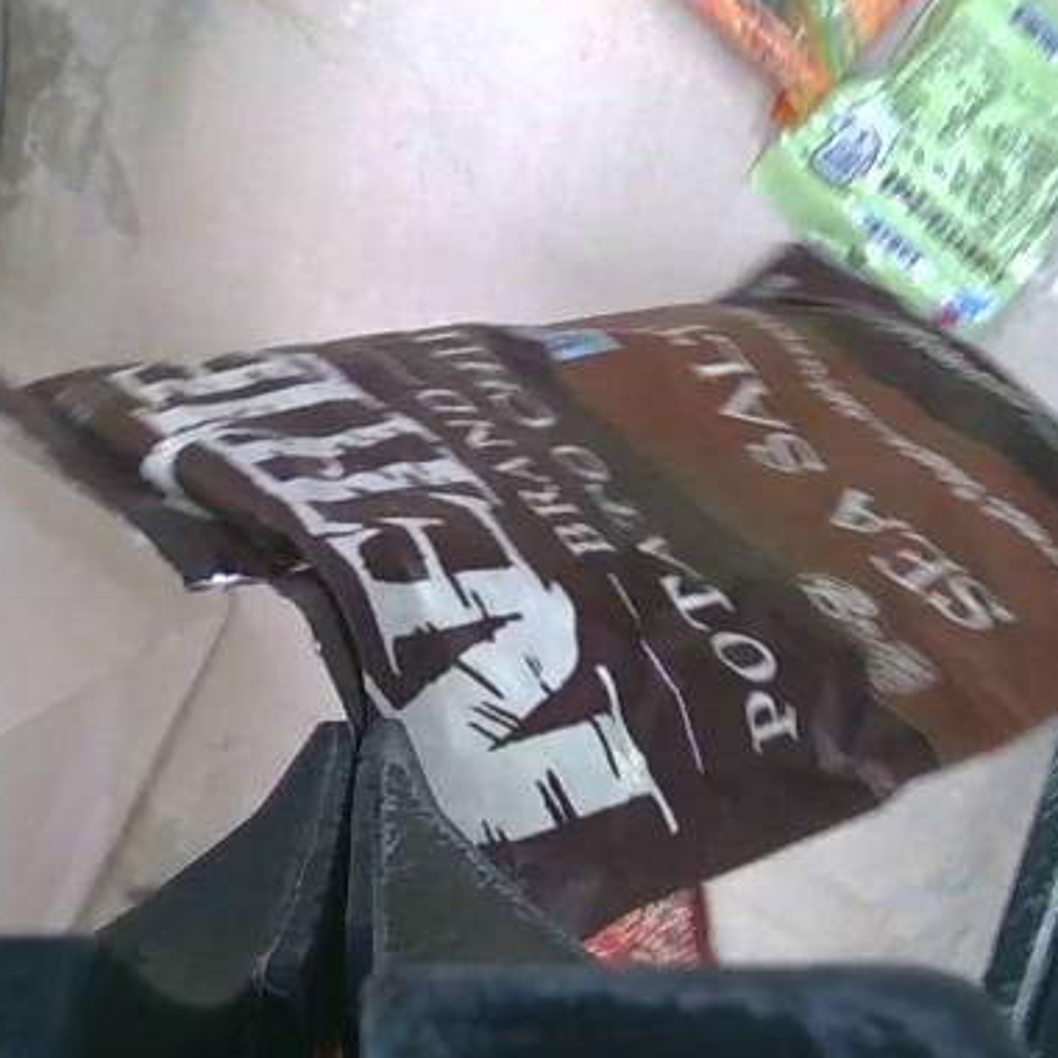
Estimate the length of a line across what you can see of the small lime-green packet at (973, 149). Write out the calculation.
Actual size ≈ 7.2 cm
Edges: (892, 67), (1054, 231)
Size in the image = √((1054 − 892)² + (231 − 67)²) = 231 px
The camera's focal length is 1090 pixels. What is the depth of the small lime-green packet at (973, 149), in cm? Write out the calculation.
Depth = focal length × actual size ÷ size in the image = 1090 × 7.2 ÷ 231 = 34.0 cm
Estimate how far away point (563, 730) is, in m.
0.153
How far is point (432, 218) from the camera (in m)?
0.390
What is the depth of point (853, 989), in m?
0.033
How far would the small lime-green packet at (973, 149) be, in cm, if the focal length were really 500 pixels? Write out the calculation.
Depth = focal length × actual size ÷ size in the image = 500 × 7.2 ÷ 231 = 15.6 cm
